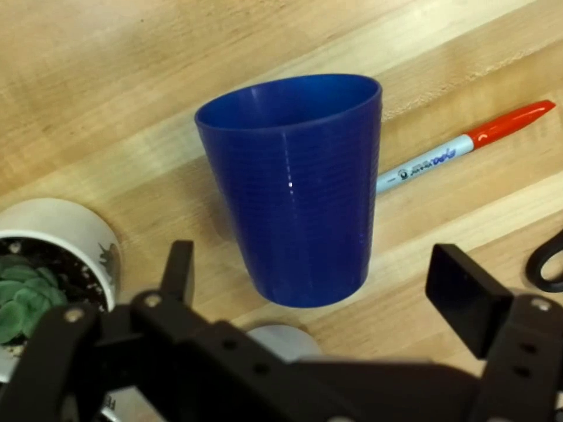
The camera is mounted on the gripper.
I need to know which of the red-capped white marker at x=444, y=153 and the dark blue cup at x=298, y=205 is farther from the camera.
red-capped white marker

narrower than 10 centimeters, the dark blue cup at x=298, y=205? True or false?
true

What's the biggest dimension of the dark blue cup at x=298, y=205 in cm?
11.2

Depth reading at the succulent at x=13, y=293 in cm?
20.5

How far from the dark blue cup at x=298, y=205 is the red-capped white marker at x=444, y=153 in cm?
12.2

